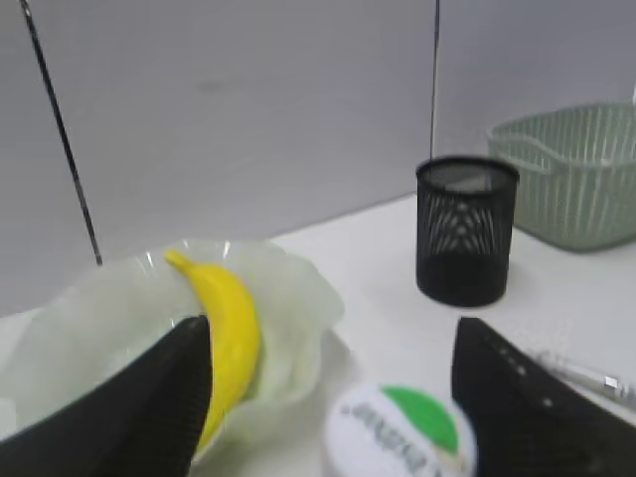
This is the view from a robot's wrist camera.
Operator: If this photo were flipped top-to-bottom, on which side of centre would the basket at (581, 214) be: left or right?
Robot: right
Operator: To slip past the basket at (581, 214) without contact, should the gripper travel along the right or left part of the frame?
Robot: left
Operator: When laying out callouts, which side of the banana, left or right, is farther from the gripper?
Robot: left
